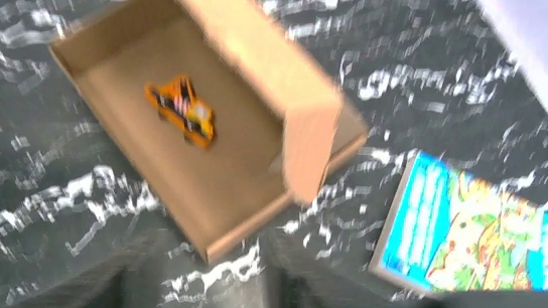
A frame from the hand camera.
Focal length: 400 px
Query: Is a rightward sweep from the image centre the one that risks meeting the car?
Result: no
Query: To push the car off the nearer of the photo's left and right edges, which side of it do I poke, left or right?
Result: right
